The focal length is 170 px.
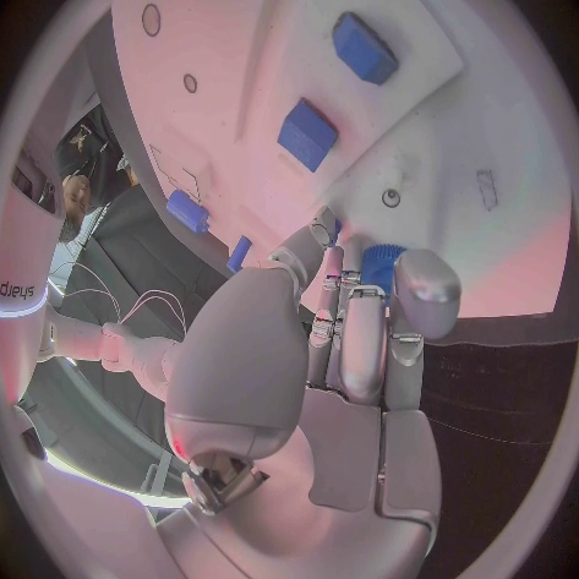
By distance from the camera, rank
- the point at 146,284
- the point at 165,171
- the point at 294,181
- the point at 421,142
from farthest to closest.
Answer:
the point at 146,284 > the point at 165,171 > the point at 294,181 > the point at 421,142

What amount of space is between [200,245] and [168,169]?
397 millimetres

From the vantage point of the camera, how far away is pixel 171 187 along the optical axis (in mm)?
232

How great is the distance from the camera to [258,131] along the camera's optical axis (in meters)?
0.09

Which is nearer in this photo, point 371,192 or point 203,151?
point 371,192

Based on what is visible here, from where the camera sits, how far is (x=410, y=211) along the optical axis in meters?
0.08

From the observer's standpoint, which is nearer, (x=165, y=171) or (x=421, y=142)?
(x=421, y=142)

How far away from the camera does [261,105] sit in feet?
0.24

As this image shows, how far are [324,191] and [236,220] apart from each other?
0.14m

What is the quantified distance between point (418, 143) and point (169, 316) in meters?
1.55

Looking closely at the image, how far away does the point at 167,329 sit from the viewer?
112.3cm

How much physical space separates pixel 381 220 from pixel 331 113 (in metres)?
0.07

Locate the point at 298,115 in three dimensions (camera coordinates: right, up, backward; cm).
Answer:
(0.3, 6.1, -5.7)

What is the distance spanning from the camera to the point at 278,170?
0.11 meters

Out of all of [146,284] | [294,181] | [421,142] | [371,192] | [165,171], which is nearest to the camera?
[421,142]

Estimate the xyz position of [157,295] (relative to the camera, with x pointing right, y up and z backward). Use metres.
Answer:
(-1.112, -0.039, -1.141)

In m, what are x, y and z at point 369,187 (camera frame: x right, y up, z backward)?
(0.048, 0.049, -0.086)

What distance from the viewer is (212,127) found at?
0.319ft

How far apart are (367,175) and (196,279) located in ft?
5.42

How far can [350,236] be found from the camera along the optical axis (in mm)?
127

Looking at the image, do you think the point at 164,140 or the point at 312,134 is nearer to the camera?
the point at 312,134

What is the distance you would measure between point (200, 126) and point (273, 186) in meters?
0.08

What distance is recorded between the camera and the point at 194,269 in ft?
4.76
